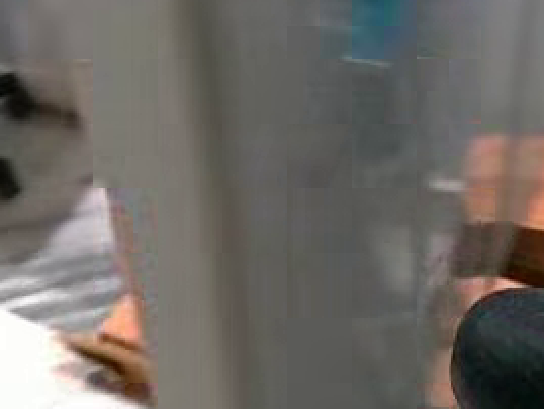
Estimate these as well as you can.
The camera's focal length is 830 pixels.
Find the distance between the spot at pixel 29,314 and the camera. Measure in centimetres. Around 107.7 centimetres
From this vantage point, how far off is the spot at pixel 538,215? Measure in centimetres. Around 88.8 centimetres
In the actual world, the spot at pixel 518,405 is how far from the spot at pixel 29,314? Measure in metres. Around 1.057 metres
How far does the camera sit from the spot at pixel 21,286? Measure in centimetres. Around 112.3 centimetres
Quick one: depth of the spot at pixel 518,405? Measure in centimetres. Around 9.0 centimetres
